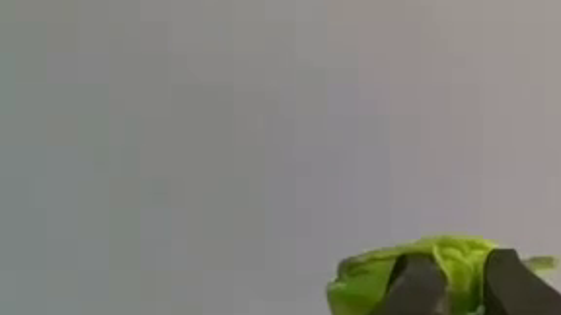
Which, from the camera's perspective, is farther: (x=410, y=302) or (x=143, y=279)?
(x=143, y=279)

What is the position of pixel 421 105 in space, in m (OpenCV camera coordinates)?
(0.039, -0.014, 0.173)

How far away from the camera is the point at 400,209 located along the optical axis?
0.18m

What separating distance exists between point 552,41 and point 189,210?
11.1cm

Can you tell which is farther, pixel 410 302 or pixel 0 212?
pixel 0 212

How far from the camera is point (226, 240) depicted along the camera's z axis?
180 millimetres

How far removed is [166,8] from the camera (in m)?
0.18

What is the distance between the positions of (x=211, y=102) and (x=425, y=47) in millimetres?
60

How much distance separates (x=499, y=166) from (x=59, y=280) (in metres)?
0.12

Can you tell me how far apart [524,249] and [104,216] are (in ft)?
0.39

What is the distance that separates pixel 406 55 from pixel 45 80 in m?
0.10

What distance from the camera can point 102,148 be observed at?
180 mm

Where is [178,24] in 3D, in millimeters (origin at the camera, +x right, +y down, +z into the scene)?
(-26, -35, 176)

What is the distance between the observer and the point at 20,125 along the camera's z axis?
18.1 centimetres

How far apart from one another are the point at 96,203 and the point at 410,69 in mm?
92

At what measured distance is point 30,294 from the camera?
0.18 metres

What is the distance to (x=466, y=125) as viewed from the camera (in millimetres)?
173

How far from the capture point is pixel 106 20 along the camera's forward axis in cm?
17.8

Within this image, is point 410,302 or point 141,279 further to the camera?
point 141,279

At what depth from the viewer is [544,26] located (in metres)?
0.17

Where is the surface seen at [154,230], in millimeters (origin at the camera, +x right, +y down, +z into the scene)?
(-33, 20, 181)
